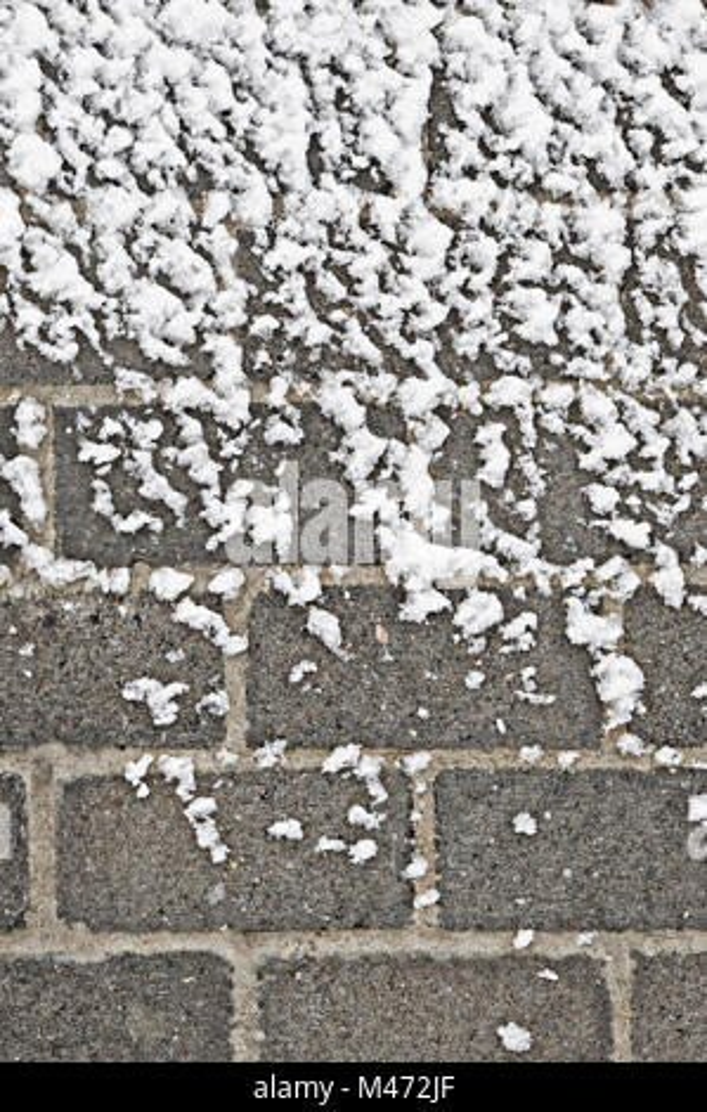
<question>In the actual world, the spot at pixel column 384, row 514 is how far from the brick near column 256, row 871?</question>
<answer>21.8 cm</answer>
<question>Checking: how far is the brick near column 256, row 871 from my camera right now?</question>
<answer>111.2 cm</answer>
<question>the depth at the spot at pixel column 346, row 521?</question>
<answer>111.0 cm</answer>
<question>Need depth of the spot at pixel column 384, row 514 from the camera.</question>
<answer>110.8 cm</answer>
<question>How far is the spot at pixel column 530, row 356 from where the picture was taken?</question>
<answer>111.2 cm</answer>
